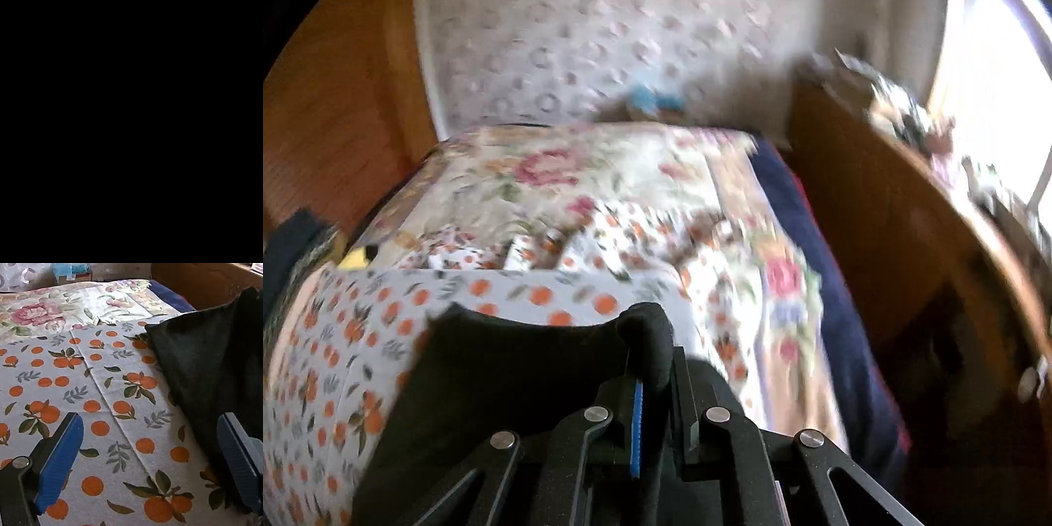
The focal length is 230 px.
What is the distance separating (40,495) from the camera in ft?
0.231

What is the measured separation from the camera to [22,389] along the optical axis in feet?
0.925

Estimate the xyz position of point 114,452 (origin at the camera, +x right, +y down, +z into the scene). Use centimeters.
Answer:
(-1.8, 6.0, 23.2)

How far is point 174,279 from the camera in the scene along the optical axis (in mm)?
1830

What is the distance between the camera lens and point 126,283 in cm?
134.7

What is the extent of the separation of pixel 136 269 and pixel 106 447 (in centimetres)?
216.8

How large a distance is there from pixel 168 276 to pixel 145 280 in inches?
24.54

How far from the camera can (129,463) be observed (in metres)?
0.224

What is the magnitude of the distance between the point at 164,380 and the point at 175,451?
0.114 meters

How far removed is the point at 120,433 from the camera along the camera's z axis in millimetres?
250

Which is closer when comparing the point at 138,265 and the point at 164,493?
the point at 164,493

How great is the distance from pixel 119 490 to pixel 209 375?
0.193 m

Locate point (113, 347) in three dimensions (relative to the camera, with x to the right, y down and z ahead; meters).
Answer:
(-0.030, -0.076, 0.369)

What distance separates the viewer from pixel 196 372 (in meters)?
0.311

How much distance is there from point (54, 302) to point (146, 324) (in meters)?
0.864

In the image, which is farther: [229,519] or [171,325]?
[171,325]

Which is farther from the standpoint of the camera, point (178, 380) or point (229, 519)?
point (178, 380)

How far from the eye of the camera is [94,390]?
0.295m

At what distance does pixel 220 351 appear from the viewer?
1.059 ft

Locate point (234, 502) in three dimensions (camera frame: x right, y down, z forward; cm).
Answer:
(9.6, 10.9, 19.2)

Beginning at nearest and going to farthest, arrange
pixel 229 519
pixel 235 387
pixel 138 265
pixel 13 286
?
1. pixel 229 519
2. pixel 235 387
3. pixel 13 286
4. pixel 138 265

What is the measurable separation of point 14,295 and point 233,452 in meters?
1.386

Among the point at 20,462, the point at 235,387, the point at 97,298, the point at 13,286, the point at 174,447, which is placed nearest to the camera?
the point at 20,462
